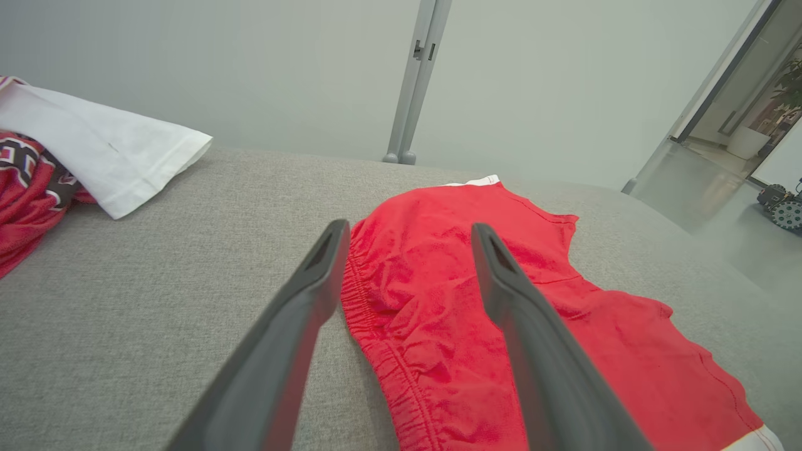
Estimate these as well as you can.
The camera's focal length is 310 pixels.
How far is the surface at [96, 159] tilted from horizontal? Approx. 47°
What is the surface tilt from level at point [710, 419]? Approx. 15°
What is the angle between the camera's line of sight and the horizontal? Approx. 37°
